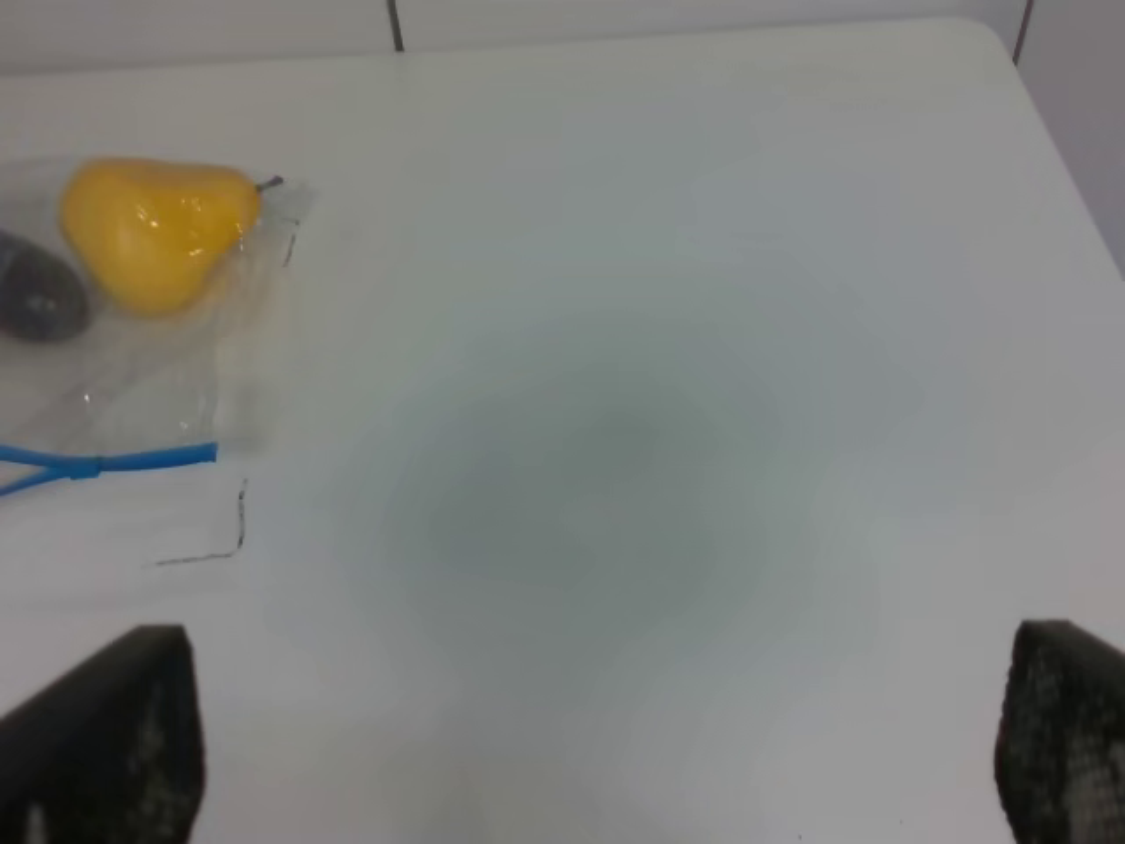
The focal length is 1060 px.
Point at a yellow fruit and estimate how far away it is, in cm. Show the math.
Position in the image: (150, 231)
Edges: (149, 315), (164, 161)
Apparent span = √((164 − 149)² + (315 − 161)²) = 155 px
Actual span ≈ 7.5 cm
Distance from the camera = focal length × actual span / apparent span = 1060 × 7.5 / 155 = 51.3 cm
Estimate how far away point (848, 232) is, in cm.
56.4
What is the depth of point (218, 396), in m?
0.52
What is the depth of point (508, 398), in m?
0.50
